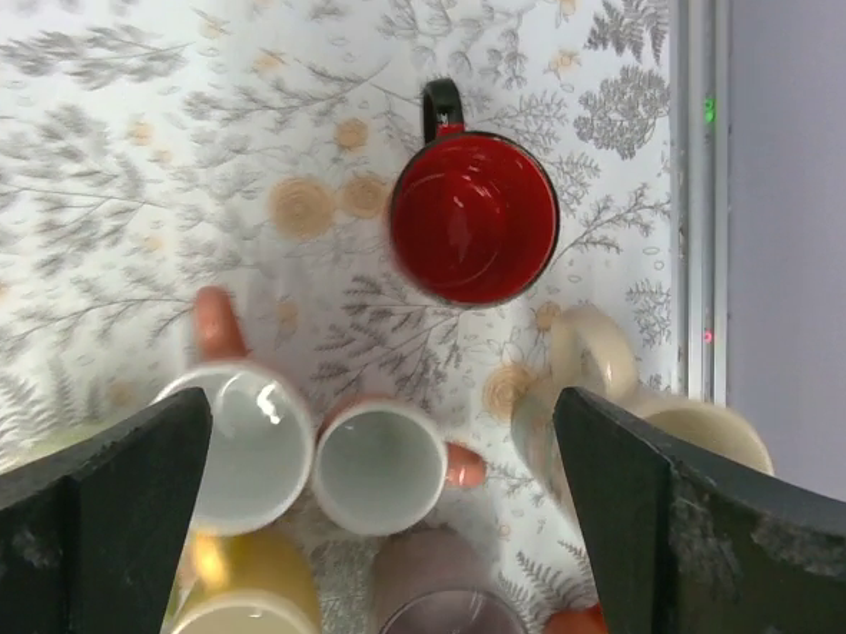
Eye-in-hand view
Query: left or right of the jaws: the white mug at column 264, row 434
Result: Left.
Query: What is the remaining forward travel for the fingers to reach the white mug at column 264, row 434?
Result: 7.9 centimetres.
